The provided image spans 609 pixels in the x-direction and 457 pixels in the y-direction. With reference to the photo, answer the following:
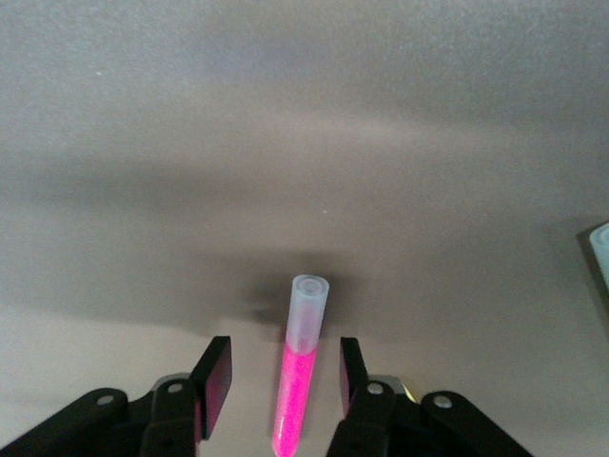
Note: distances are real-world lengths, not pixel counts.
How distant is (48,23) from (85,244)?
8.2 centimetres

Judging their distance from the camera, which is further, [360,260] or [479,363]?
[479,363]

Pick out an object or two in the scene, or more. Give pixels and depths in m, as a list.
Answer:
- magenta barrel [295, 400]: 0.187 m

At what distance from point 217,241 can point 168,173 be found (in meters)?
0.03

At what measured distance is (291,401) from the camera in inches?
7.40

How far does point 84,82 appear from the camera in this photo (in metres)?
0.12

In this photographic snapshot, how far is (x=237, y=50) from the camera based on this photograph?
0.374 ft

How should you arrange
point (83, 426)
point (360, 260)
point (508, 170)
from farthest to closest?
point (360, 260)
point (508, 170)
point (83, 426)

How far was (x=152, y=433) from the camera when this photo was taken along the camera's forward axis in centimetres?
8.8

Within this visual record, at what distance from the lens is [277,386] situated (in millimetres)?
201

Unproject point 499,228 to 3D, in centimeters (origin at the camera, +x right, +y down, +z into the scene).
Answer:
(7.6, -0.1, 14.5)

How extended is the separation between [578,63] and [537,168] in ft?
0.11

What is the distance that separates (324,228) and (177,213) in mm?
58

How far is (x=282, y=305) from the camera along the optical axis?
16.9cm

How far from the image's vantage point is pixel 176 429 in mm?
89

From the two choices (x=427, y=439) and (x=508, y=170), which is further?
(x=508, y=170)

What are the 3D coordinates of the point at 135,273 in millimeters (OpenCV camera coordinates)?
(-75, 18, 162)

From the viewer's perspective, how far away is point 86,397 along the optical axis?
0.356 feet
